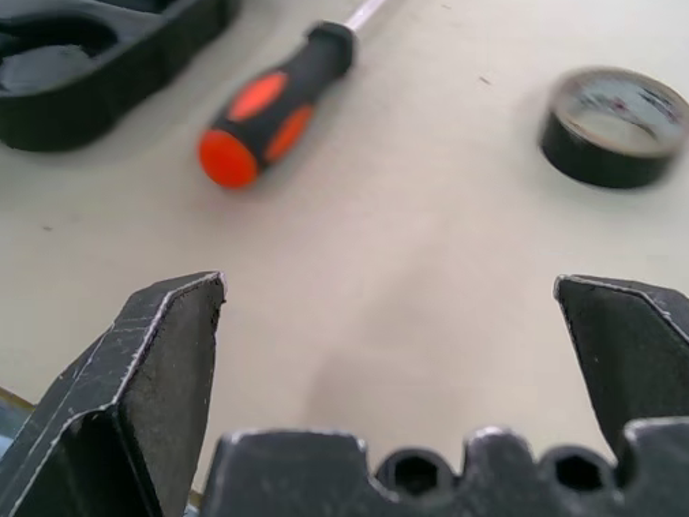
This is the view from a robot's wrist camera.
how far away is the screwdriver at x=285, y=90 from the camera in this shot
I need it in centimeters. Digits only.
19.0
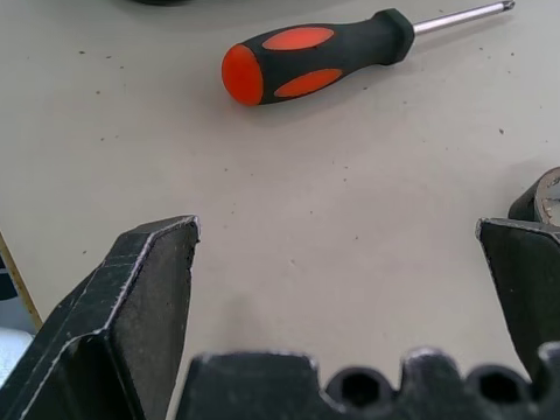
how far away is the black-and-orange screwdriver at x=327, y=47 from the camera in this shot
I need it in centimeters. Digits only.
18.2
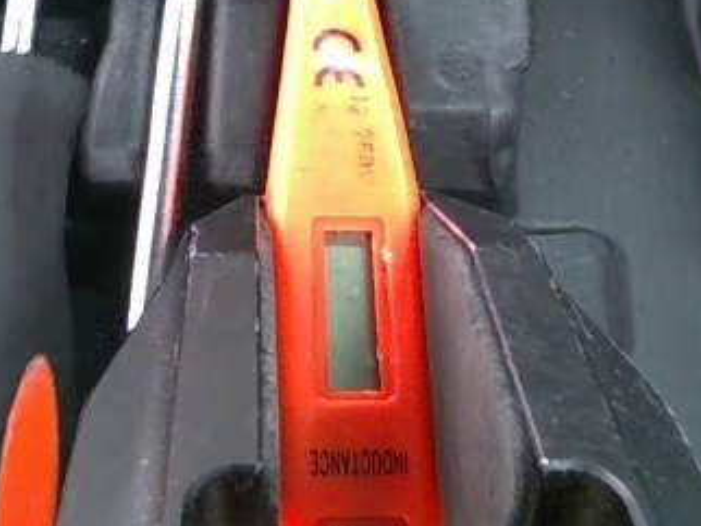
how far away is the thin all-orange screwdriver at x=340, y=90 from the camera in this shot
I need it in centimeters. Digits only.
9.8
